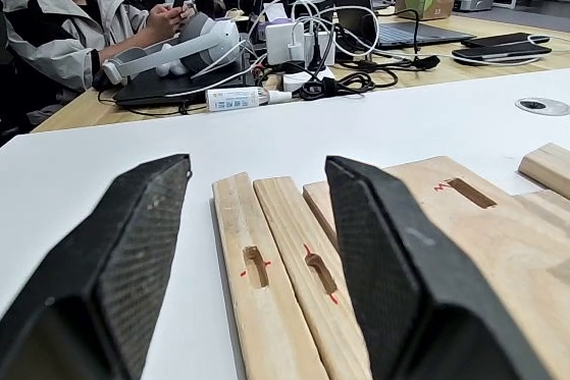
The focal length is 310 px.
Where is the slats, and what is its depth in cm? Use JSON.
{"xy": [280, 280], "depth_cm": 18.2}
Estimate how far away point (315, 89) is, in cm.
51.0
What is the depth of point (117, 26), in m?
1.061
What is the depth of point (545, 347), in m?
0.135
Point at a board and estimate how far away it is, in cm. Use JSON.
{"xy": [464, 228], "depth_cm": 20.0}
